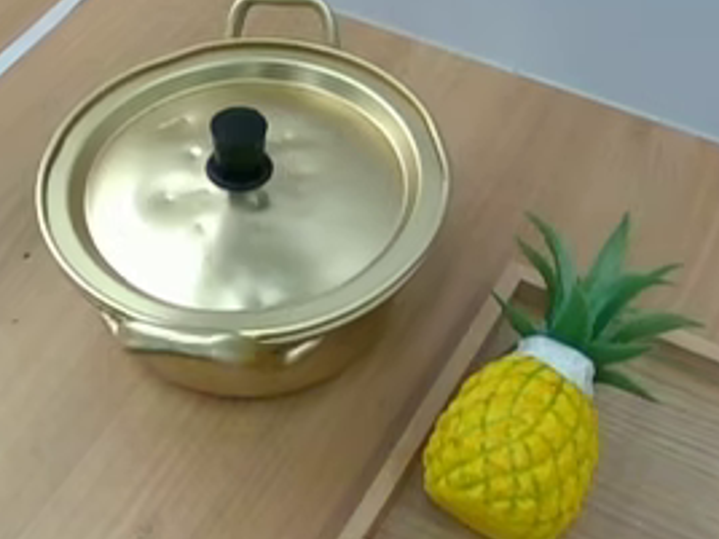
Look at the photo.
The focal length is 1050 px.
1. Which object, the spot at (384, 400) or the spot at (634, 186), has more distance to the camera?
The spot at (634, 186)
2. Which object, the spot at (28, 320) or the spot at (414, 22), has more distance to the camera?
The spot at (414, 22)
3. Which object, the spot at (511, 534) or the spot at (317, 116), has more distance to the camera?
The spot at (317, 116)
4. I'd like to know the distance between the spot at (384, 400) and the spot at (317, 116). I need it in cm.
12.7 cm
